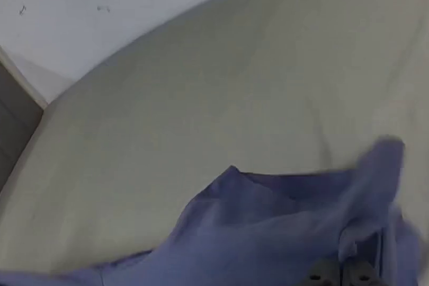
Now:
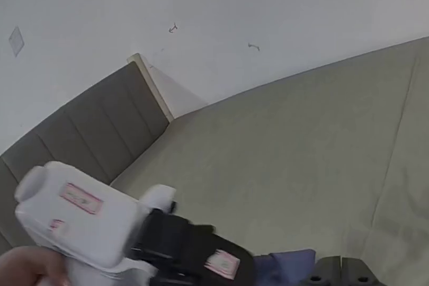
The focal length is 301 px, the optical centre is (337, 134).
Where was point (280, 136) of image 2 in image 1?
[114, 124]
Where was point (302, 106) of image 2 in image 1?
[144, 75]
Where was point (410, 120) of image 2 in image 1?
[240, 87]
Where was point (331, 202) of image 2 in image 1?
[138, 225]
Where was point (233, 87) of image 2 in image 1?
[95, 57]
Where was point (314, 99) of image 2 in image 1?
[157, 64]
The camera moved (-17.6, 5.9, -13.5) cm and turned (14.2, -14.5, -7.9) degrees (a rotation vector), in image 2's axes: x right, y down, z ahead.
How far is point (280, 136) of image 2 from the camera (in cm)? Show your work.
Match in image 1: (114, 124)
Lens distortion: too large to triangulate
Depth ≈ 73.9 cm
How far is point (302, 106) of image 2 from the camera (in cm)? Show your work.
Match in image 1: (144, 75)
Lens distortion: too large to triangulate
Depth ≈ 86.7 cm
